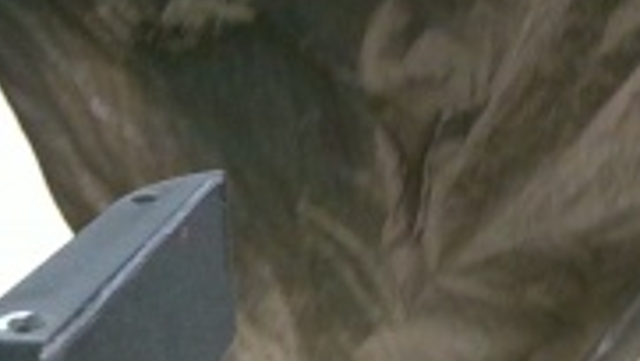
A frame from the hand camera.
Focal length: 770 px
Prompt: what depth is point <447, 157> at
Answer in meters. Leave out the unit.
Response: 0.121

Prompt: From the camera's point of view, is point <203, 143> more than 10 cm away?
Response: Yep.

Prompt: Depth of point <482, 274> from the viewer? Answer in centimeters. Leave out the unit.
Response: 13.7

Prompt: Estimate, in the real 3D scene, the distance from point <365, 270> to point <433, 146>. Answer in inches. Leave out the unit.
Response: 1.1

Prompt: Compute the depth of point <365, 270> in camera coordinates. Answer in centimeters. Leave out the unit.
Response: 13.5

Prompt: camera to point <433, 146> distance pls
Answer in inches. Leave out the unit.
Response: 4.7

